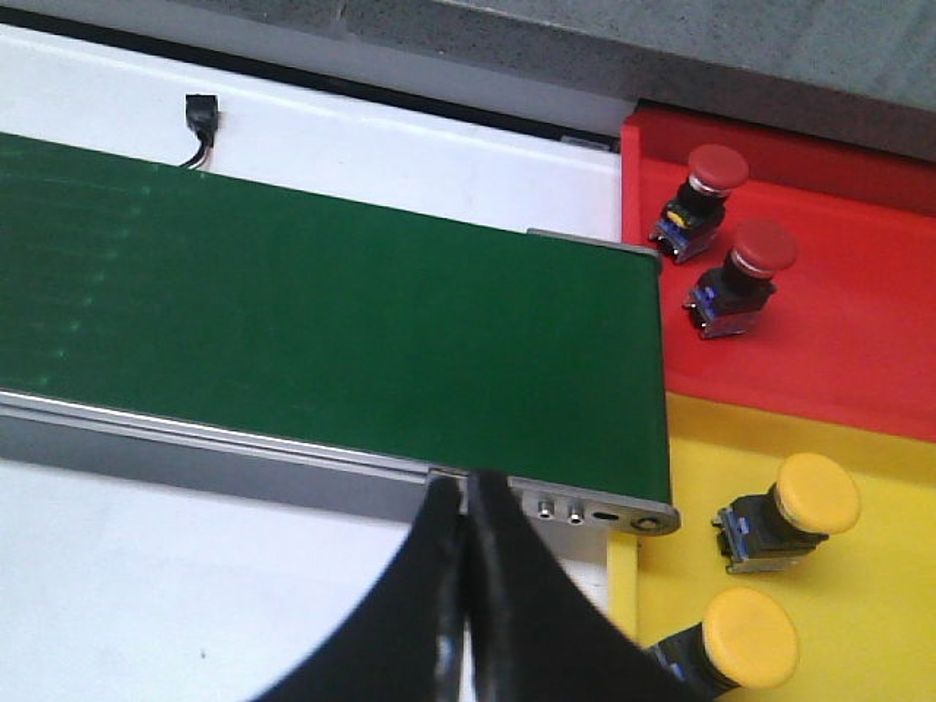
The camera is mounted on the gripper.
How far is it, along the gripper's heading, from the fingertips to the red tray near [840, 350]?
34.0 centimetres.
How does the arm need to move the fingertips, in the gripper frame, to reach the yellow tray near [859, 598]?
Right by 19.9 centimetres, down by 18.8 centimetres, forward by 20.6 centimetres.
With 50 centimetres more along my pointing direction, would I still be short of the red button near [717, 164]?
No.
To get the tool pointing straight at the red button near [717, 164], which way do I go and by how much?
Right by 15.1 centimetres, up by 1.2 centimetres.
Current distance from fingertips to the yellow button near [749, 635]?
21.5 centimetres.
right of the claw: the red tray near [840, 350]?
Yes.
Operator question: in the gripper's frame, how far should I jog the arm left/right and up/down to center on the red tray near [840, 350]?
Right by 23.8 centimetres, down by 10.4 centimetres.
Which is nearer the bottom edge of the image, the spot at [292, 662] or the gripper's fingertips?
The spot at [292, 662].
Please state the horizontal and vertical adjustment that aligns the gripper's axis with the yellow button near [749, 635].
Right by 10.7 centimetres, down by 13.8 centimetres.
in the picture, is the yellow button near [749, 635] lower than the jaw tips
Yes.
